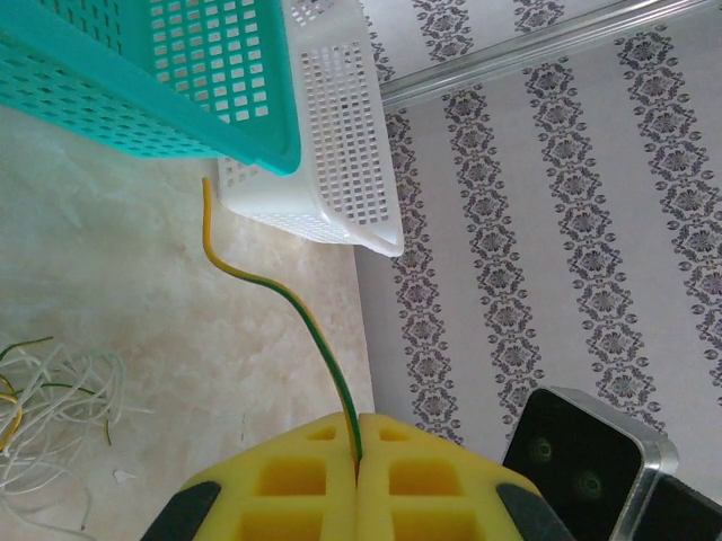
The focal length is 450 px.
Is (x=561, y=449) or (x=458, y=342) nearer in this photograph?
(x=561, y=449)

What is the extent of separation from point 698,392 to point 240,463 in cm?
69.8

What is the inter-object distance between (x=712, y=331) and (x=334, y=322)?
1.628ft

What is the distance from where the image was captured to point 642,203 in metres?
0.63

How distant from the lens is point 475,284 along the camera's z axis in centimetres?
69.9

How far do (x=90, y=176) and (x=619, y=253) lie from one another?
653mm

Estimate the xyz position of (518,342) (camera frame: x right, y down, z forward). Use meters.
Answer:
(0.247, 0.102, 0.662)

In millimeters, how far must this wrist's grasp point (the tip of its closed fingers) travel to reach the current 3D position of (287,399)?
348

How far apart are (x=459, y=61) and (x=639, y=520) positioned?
2.442 feet

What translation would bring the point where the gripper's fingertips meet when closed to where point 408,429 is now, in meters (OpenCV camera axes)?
(0.009, -0.005, -0.012)

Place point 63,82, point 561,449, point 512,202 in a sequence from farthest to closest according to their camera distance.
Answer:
point 512,202
point 63,82
point 561,449

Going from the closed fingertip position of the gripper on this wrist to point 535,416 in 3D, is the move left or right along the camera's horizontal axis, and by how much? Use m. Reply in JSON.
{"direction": "right", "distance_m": 0.062}

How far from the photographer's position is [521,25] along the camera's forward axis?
0.68m

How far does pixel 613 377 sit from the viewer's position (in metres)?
0.61

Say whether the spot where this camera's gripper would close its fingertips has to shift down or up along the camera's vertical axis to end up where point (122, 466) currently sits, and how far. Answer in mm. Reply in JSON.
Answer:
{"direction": "down", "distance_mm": 73}

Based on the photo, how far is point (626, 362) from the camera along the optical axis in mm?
607

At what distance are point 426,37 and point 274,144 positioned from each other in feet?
1.67

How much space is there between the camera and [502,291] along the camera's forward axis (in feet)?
2.24

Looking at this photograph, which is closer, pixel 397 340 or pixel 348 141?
pixel 348 141

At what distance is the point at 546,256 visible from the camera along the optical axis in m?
0.67

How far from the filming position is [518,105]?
71.6cm

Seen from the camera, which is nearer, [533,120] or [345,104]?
[345,104]

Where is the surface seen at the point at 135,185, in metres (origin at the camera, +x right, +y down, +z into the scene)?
(-0.146, -0.060, 0.296)

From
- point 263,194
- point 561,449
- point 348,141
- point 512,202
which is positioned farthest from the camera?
point 512,202

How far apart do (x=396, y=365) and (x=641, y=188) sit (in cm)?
44.8

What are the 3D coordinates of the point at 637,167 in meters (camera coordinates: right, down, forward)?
(0.413, -0.155, 0.638)

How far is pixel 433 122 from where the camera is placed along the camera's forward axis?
2.512 ft
